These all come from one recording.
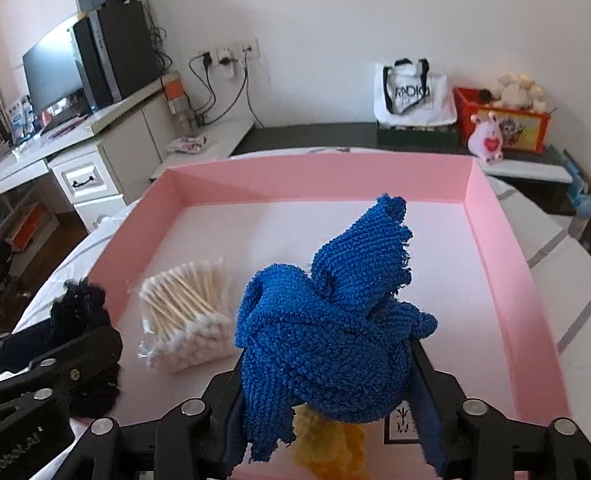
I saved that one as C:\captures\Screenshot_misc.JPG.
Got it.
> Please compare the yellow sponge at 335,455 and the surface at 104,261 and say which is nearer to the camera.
The yellow sponge at 335,455
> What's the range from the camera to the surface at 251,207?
30.4 cm
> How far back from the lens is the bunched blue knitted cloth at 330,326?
8.4 cm
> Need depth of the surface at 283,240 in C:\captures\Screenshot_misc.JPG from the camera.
26.1 cm
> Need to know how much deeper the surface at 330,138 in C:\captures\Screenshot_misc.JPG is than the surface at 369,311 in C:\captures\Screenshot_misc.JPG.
108.5 cm
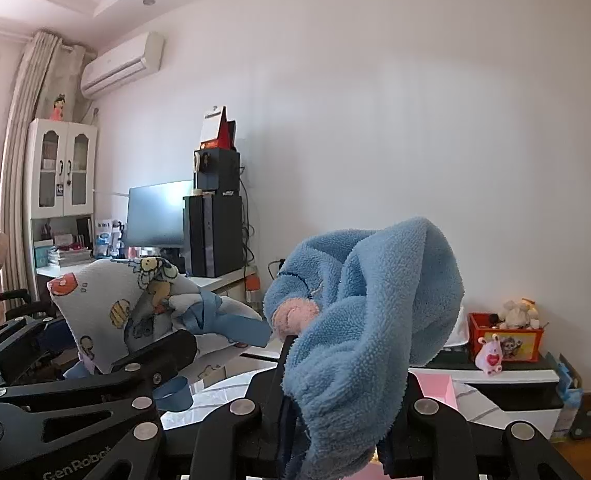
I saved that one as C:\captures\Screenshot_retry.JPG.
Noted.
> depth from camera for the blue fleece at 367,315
7.5 cm
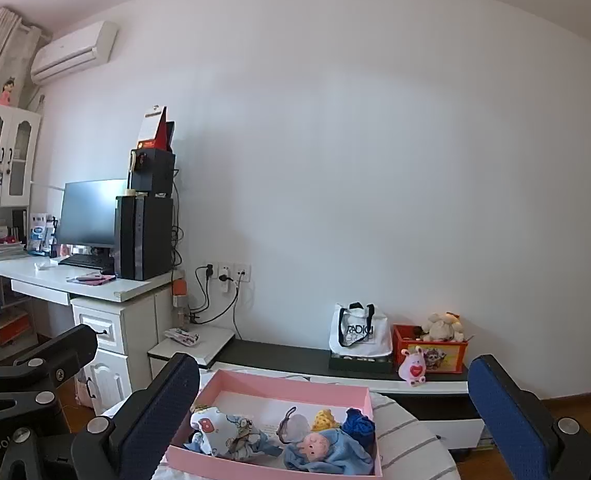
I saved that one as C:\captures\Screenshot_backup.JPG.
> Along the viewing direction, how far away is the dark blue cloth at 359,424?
39.8 cm
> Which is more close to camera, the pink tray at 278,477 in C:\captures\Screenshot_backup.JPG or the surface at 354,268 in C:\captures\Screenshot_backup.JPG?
The pink tray at 278,477 in C:\captures\Screenshot_backup.JPG
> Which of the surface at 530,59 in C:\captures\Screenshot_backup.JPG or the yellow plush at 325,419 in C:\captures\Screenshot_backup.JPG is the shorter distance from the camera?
The yellow plush at 325,419 in C:\captures\Screenshot_backup.JPG
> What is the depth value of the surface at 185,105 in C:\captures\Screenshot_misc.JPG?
125.4 cm
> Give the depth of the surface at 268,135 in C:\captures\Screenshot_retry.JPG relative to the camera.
171.9 cm
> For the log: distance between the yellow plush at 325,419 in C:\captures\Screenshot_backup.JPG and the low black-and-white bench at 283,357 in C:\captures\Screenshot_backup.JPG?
110.0 cm
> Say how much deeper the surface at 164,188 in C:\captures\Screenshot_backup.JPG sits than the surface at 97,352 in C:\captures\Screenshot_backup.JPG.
35.3 cm
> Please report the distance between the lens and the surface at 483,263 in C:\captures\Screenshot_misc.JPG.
20.7 cm
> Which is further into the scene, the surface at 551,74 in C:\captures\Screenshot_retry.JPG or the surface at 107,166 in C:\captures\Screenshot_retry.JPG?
The surface at 107,166 in C:\captures\Screenshot_retry.JPG
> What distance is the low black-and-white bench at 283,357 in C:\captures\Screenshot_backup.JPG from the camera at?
149.7 cm
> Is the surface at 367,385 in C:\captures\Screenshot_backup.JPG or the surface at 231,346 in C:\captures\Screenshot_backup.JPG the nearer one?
The surface at 367,385 in C:\captures\Screenshot_backup.JPG
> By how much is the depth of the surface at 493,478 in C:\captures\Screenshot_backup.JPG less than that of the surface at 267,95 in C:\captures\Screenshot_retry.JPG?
71.7 cm
